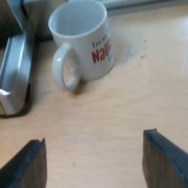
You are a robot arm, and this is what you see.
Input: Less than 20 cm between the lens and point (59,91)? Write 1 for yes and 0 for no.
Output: 0
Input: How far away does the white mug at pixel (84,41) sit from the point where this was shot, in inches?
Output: 12 in
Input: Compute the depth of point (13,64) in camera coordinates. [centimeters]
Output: 36 cm
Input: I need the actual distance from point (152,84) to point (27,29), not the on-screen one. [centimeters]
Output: 23 cm
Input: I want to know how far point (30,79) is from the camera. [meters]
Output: 0.40 m
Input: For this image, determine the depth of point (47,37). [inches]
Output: 18 in
